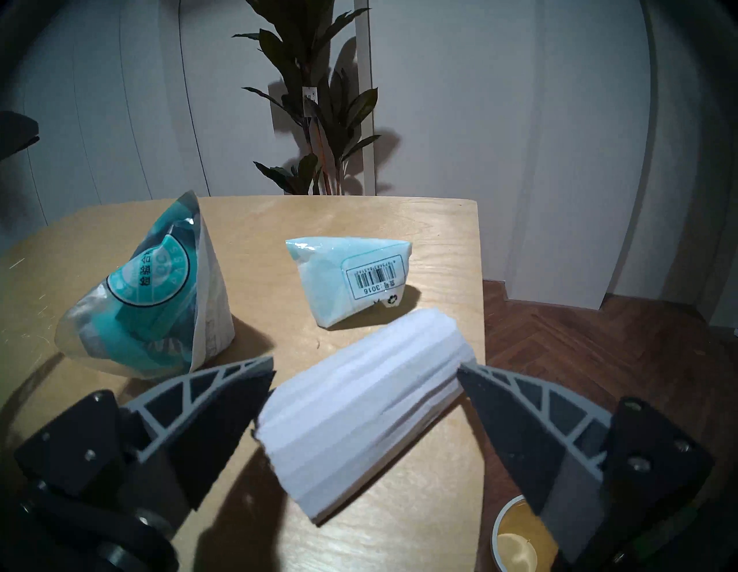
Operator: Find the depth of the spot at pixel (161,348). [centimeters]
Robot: 13 cm
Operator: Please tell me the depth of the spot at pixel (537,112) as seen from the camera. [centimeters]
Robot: 108 cm
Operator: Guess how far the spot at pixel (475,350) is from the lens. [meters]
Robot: 0.16 m
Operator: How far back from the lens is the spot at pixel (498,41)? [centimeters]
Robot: 106 cm
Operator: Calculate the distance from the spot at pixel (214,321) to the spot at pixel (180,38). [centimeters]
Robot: 238 cm
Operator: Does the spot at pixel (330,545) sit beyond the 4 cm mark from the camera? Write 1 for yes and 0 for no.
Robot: 1
